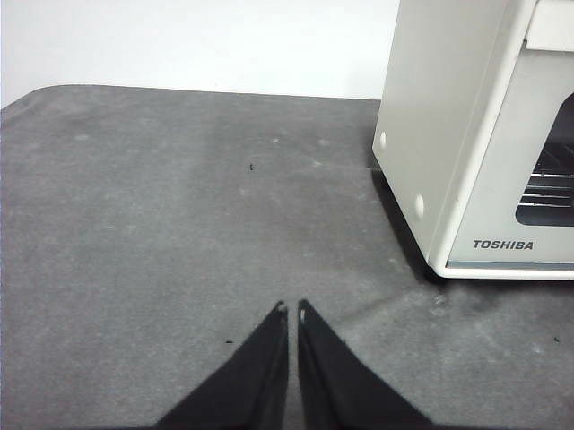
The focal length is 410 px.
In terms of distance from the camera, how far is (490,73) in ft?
0.696

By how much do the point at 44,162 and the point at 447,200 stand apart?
41.2 centimetres

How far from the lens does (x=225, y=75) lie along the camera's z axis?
0.677m

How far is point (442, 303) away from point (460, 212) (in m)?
0.079

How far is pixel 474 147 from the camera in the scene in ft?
0.753

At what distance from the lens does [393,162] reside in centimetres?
37.1

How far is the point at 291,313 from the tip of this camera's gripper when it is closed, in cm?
16.2

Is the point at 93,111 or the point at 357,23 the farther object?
the point at 357,23

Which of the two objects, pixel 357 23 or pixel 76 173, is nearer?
pixel 76 173

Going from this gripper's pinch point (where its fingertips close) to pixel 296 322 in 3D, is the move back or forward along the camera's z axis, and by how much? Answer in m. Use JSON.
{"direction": "forward", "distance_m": 0.151}

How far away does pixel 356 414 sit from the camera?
0.222 ft

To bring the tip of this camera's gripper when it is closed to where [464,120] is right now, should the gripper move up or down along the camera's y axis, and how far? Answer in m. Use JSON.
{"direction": "up", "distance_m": 0.085}

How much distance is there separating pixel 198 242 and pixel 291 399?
0.159m

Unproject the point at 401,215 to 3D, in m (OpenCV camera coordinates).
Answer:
(0.104, 0.000, 0.395)

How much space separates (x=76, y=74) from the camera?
666 millimetres

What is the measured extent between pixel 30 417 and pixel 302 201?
0.272 m

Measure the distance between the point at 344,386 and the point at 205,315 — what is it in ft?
0.700

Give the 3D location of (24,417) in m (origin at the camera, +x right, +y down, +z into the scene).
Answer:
(-0.139, 0.104, 0.210)

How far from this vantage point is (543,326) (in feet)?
0.932

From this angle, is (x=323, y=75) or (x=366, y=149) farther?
(x=323, y=75)

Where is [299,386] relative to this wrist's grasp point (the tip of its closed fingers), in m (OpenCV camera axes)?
(0.002, 0.069, 0.111)

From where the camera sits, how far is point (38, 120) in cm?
53.8

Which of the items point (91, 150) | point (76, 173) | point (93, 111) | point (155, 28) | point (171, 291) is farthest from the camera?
point (155, 28)

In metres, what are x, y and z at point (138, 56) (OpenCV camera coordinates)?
(-0.248, -0.254, 0.655)

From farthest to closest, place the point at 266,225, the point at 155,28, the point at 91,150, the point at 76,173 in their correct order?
the point at 155,28, the point at 91,150, the point at 76,173, the point at 266,225

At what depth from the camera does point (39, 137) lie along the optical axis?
1.624ft

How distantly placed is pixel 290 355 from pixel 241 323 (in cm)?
4.0
